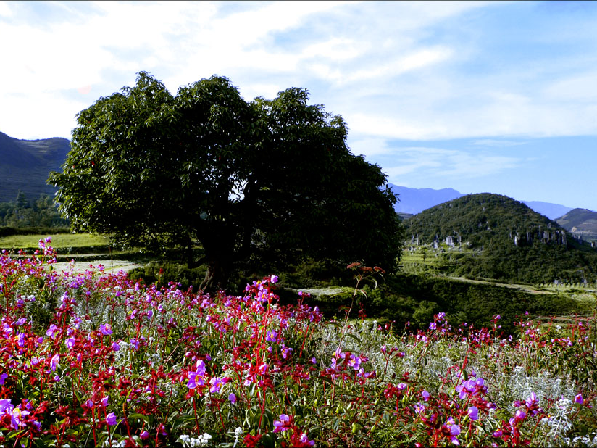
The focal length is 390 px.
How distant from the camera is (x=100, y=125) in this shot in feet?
35.8

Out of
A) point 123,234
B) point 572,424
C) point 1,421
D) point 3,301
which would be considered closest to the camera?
point 1,421

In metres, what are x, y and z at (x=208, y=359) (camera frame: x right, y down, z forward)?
(-0.93, 1.39, 3.95)

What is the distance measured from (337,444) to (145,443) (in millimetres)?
1368

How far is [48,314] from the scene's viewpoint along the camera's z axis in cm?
648

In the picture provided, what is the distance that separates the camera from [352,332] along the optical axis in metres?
6.85

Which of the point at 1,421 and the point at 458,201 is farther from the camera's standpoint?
the point at 458,201

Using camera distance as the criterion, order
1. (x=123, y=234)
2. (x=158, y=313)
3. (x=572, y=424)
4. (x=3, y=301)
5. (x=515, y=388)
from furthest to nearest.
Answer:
(x=123, y=234) > (x=3, y=301) > (x=158, y=313) > (x=515, y=388) > (x=572, y=424)

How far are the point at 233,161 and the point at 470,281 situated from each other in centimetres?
2142

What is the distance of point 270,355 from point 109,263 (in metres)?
17.6

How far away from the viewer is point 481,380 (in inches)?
141

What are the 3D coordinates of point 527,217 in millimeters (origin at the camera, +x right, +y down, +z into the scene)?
(27358, -834, 46842)

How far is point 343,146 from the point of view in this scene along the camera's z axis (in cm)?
1204

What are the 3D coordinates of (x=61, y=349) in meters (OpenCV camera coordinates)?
(-2.44, 1.30, 3.90)

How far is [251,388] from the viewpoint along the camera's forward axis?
3242 millimetres

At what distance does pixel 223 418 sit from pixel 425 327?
921 centimetres

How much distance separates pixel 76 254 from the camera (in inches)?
896

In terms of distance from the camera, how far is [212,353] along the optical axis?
4508mm

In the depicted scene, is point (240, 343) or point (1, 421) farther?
point (240, 343)

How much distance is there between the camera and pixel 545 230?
41.4 meters

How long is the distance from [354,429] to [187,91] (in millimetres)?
10386

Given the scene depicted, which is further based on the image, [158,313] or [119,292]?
[119,292]

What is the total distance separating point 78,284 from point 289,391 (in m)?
6.02
